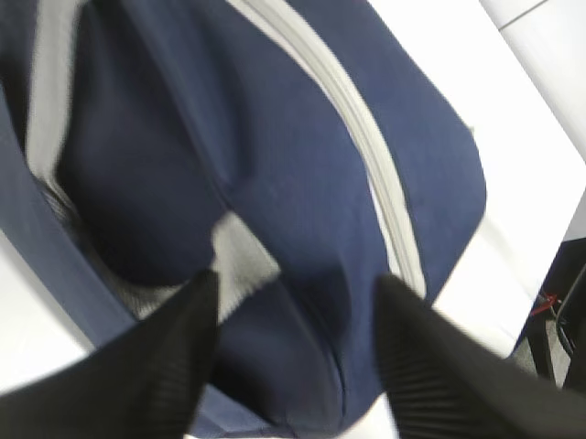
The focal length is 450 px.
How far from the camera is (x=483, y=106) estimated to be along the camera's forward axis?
0.604 metres

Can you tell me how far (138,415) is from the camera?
61mm

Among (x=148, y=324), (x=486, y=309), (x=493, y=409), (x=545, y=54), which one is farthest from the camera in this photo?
(x=545, y=54)

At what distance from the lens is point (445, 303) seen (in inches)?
18.47

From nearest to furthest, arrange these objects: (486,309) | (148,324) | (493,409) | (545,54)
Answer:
(493,409)
(148,324)
(486,309)
(545,54)

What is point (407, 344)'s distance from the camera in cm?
9.4

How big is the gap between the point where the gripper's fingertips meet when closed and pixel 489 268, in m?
0.456

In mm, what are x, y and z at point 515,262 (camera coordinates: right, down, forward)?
(265, 70, 542)

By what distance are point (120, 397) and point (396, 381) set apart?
6.3 centimetres

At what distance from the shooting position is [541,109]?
0.676 metres

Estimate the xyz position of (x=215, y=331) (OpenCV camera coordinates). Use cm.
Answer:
(-2.0, 3.3, 11.7)

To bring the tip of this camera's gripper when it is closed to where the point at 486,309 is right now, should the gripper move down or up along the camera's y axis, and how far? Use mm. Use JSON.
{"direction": "down", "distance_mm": 83}

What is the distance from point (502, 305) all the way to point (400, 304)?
0.470 meters

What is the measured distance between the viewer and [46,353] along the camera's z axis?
29.1 cm

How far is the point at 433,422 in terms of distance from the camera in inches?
3.13

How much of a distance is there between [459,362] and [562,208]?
650 millimetres

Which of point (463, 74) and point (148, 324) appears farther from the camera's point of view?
point (463, 74)

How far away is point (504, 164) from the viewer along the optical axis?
588mm

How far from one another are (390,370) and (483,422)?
0.046 m

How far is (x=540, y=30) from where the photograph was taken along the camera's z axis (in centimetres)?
67.0

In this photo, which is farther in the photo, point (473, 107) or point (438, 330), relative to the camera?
point (473, 107)

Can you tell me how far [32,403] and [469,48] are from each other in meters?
0.676

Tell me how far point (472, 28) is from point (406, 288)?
641mm

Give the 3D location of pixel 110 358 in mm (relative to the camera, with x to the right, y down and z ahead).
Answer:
(-30, 25, 74)

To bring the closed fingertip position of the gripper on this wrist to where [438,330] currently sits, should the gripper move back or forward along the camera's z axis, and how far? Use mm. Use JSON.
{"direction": "back", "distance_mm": 32}

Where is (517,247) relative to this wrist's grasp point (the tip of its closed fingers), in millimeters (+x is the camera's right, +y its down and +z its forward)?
(272, 21, 432)
